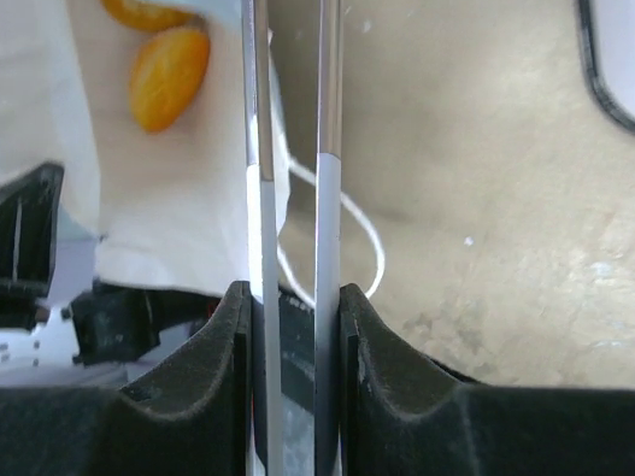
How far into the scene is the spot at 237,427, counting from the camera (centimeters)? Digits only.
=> 9.1
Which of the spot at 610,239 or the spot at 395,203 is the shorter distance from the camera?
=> spot at 610,239
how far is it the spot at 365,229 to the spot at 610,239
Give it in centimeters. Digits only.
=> 17.5
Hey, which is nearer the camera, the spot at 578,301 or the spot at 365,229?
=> spot at 578,301
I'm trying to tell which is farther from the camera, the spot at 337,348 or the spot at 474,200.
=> spot at 474,200
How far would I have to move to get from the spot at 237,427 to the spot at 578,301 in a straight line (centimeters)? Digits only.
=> 26.6
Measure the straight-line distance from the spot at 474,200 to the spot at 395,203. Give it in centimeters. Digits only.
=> 6.3
